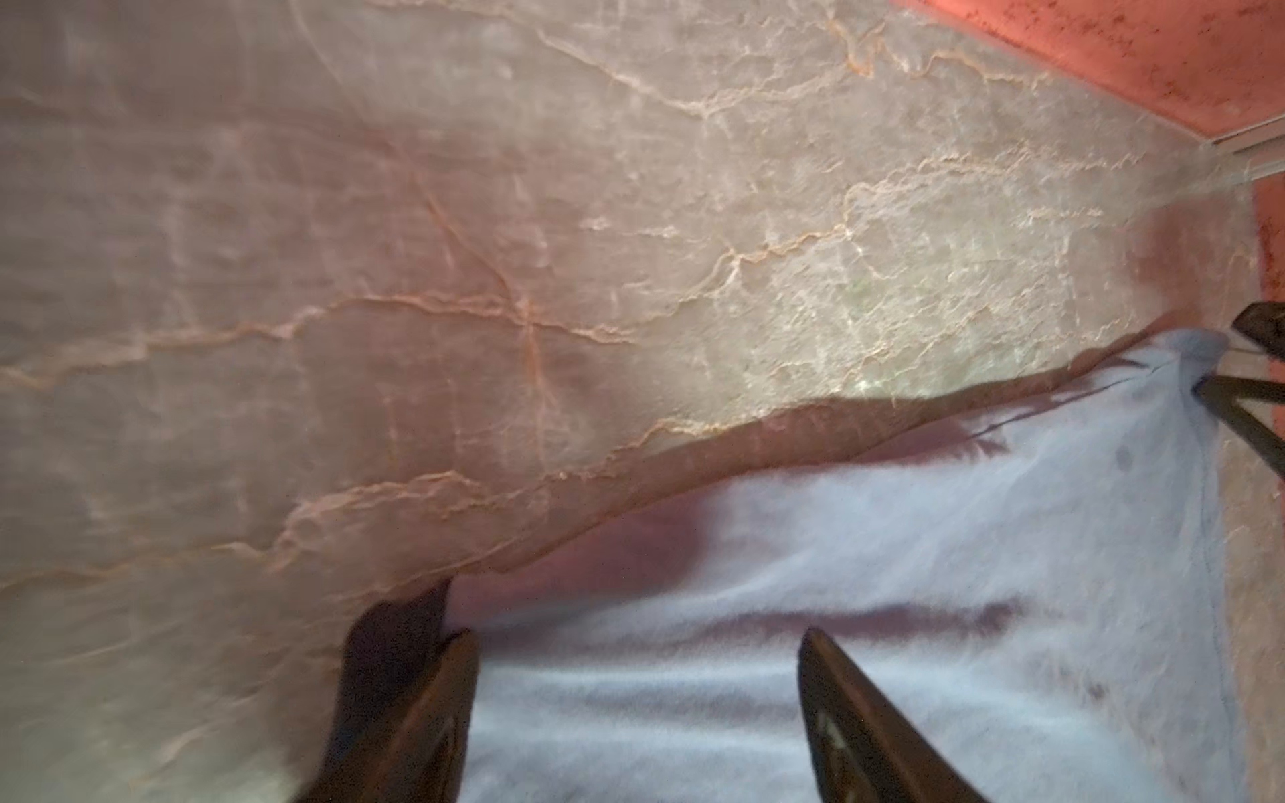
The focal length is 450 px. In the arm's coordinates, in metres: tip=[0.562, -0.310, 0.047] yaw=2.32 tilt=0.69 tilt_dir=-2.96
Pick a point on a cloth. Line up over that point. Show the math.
Cloth: at (904, 591)
Going straight down, the gripper lands at: (595, 619)
Offset right in the image ≈ 0.116 m
Offset up in the image ≈ -0.008 m, ignoring height (the point only appears above the landing spot because of the viewpoint)
Image right, in the arm's axes = (cos(yaw), sin(yaw)) = (cos(2.32), sin(2.32)) = (-0.681, 0.732)
Image up, in the arm's axes = (-sin(yaw), cos(yaw)) = (-0.732, -0.681)
Move = offset right × image right + offset up × image up = 0.116 × (-0.681, 0.732) + (-0.008) × (-0.732, -0.681) = (-0.073, 0.090) m
Goal = tip + move = (0.562, -0.310) + (-0.073, 0.090) = (0.489, -0.220) m
Length of the move = √((-0.073)² + 0.090²) = 0.116 m
Lined up already (within 0.02 m)? 0.116 ≥ 0.02, so no
